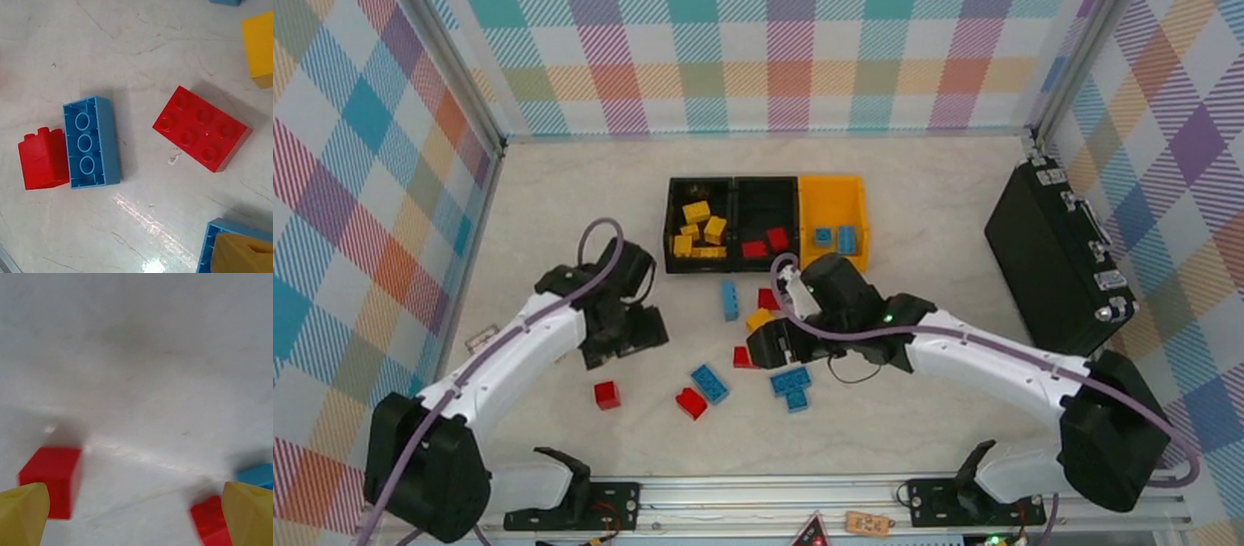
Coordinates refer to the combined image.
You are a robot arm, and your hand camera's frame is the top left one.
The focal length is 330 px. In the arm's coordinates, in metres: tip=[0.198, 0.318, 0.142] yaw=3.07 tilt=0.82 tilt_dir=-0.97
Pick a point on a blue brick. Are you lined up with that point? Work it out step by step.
Blue brick: pixel (91, 142)
Where the gripper would land if it went straight down: (215, 212)
Gap right in the picture ≈ -0.077 m
Gap up in the picture ≈ 0.048 m
Picture right, in the arm's axes = (cos(yaw), sin(yaw)) = (cos(3.07), sin(3.07)) = (-0.997, 0.072)
Picture up, in the arm's axes = (-sin(yaw), cos(yaw)) = (-0.072, -0.997)
Move = gap right × picture right + gap up × picture up = -0.077 × (-0.997, 0.072) + 0.048 × (-0.072, -0.997) = (0.073, -0.053) m
Target = tip + move = (0.198, 0.318) + (0.073, -0.053) = (0.271, 0.265) m
Length of the move = √(0.073² + (-0.053)²) = 0.090 m
Lined up (within 0.02 m)? 0.090 ≥ 0.02, so no
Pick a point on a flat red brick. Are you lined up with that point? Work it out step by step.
Flat red brick: pixel (203, 128)
Where the gripper would land if it went straight down: (215, 212)
Gap right in the picture ≈ 0.001 m
Gap up in the picture ≈ 0.050 m
Picture right, in the arm's axes = (cos(yaw), sin(yaw)) = (cos(3.07), sin(3.07)) = (-0.997, 0.072)
Picture up, in the arm's axes = (-sin(yaw), cos(yaw)) = (-0.072, -0.997)
Move = gap right × picture right + gap up × picture up = 0.001 × (-0.997, 0.072) + 0.050 × (-0.072, -0.997) = (-0.005, -0.050) m
Target = tip + move = (0.198, 0.318) + (-0.005, -0.050) = (0.193, 0.268) m
Length of the move = √((-0.005)² + (-0.050)²) = 0.050 m
Lined up (within 0.02 m)? 0.050 ≥ 0.02, so no
